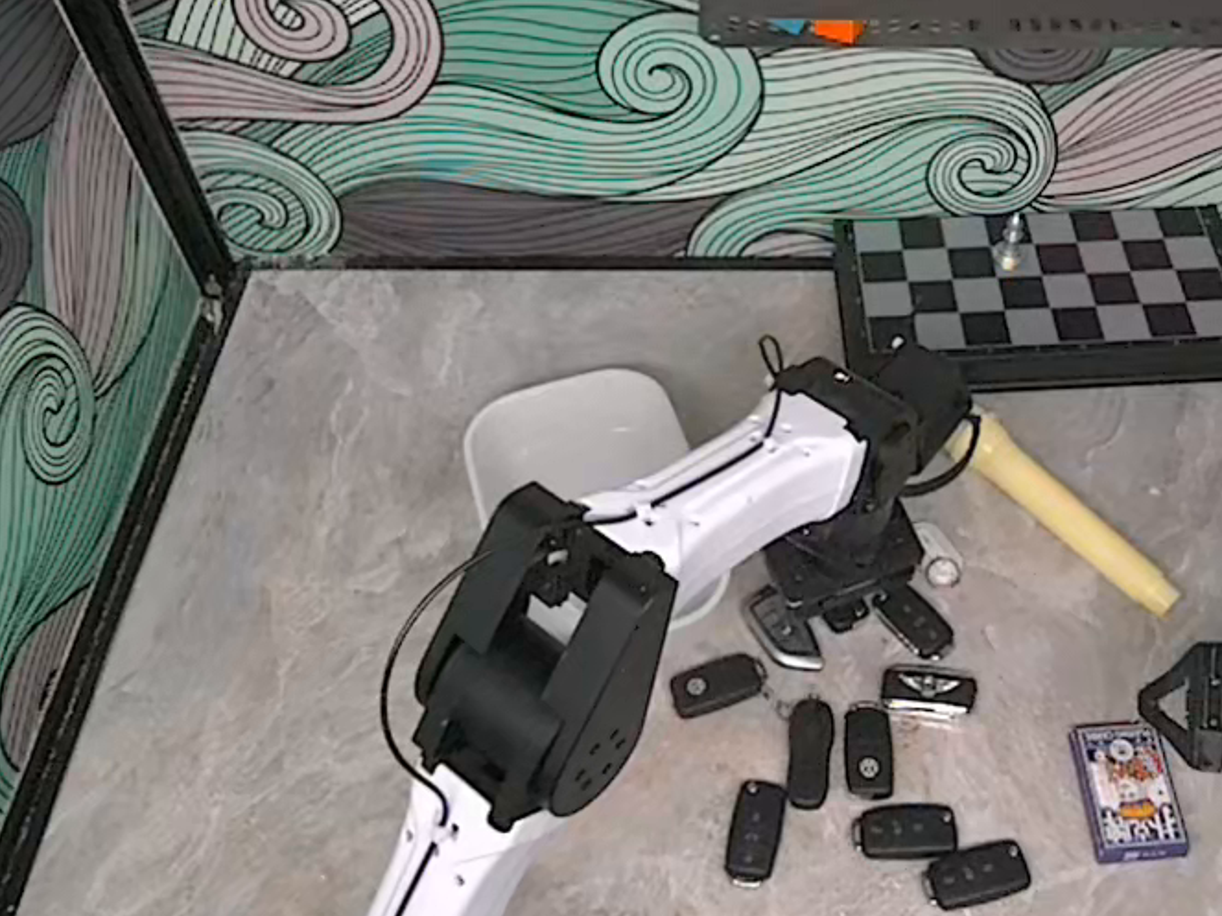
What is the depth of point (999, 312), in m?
1.150
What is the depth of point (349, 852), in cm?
89.0
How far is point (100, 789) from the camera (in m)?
0.918
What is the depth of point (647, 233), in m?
1.244
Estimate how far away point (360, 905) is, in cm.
86.7
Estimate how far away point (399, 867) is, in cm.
62.5
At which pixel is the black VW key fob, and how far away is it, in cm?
(734, 679), 95.9 cm
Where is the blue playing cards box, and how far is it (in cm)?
(1123, 767), 90.3 cm
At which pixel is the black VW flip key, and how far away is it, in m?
(872, 745), 0.925 m
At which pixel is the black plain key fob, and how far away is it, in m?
(811, 721), 0.936 m
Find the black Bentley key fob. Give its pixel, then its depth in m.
(909, 688), 0.952 m
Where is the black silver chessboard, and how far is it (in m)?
(968, 299), 1.164 m
